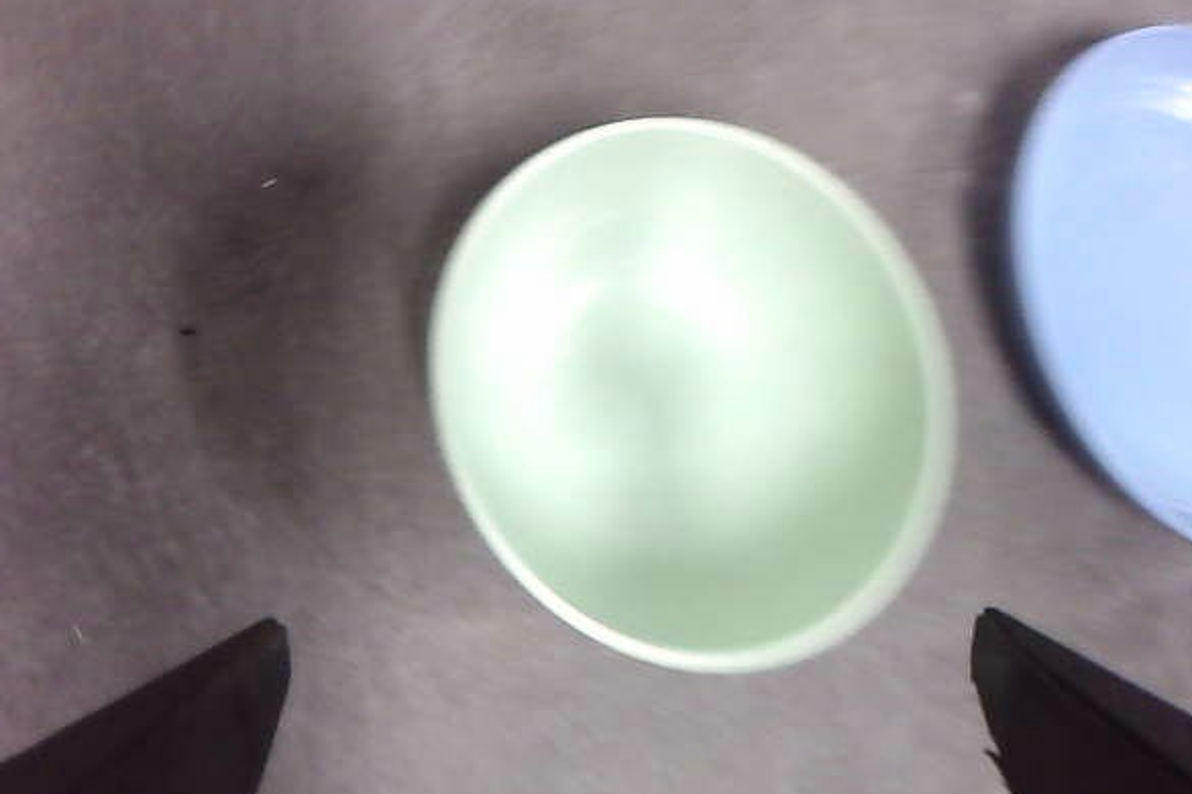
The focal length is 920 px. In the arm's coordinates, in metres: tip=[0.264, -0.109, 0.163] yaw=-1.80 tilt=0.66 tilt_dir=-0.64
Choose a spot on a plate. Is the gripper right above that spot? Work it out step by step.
Plate: pixel (1160, 275)
Spot straight below the gripper: (486, 644)
Gap right in the image ≈ 0.246 m
Gap up in the image ≈ 0.134 m
Image right, in the arm's axes = (cos(yaw), sin(yaw)) = (cos(-1.80), sin(-1.80)) = (-0.227, -0.974)
Image up, in the arm's axes = (-sin(yaw), cos(yaw)) = (0.974, -0.227)
Move = gap right × image right + gap up × image up = 0.246 × (-0.227, -0.974) + 0.134 × (0.974, -0.227) = (0.075, -0.270) m
Target = tip + move = (0.264, -0.109) + (0.075, -0.270) = (0.339, -0.379) m
Distance to move = √(0.075² + (-0.270)²) = 0.280 m
Lined up (within 0.02 m)? 0.280 ≥ 0.02, so no
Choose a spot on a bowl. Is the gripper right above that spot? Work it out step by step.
Bowl: pixel (691, 393)
Spot straight below the gripper: (486, 644)
Gap right in the image ≈ 0.061 m
Gap up in the image ≈ 0.076 m
Image right, in the arm's axes = (cos(yaw), sin(yaw)) = (cos(-1.80), sin(-1.80)) = (-0.227, -0.974)
Image up, in the arm's axes = (-sin(yaw), cos(yaw)) = (0.974, -0.227)
Move = gap right × image right + gap up × image up = 0.061 × (-0.227, -0.974) + 0.076 × (0.974, -0.227) = (0.060, -0.077) m
Target = tip + move = (0.264, -0.109) + (0.060, -0.077) = (0.324, -0.186) m
Distance to move = √(0.060² + (-0.077)²) = 0.098 m
Lined up (within 0.02 m)? 0.098 ≥ 0.02, so no
